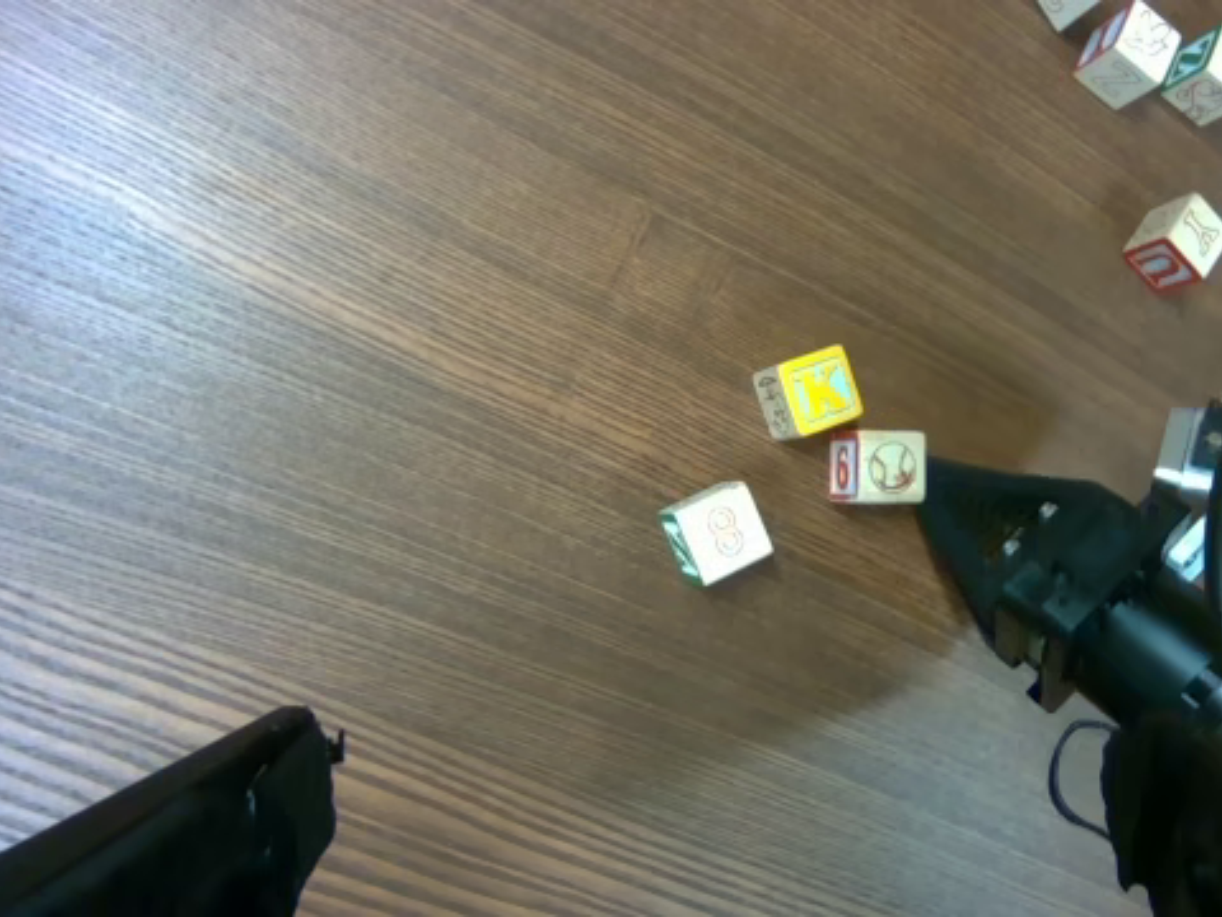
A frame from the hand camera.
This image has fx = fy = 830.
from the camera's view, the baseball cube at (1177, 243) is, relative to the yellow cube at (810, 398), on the right.
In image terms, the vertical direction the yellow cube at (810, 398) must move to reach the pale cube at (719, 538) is down.
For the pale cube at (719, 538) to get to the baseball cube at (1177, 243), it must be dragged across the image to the right.
